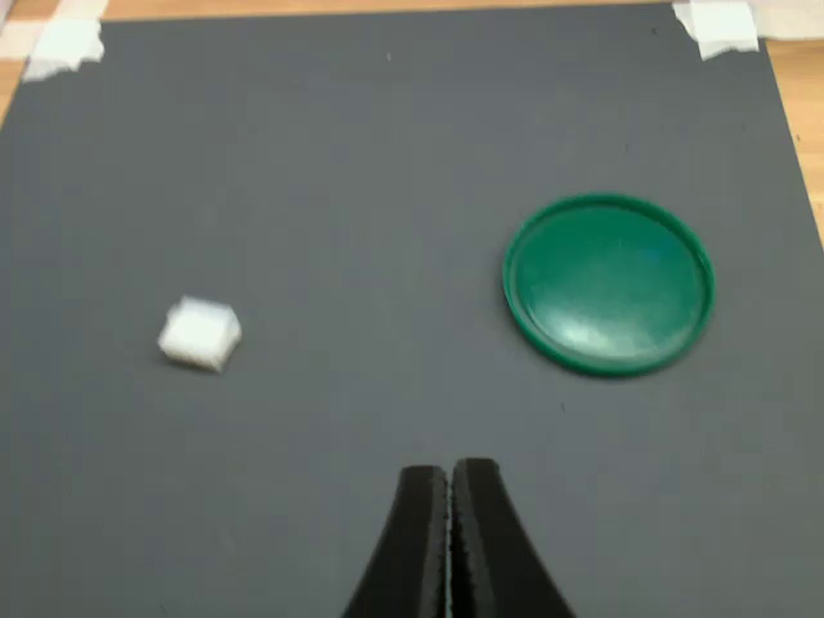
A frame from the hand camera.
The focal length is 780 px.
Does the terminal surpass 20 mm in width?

yes

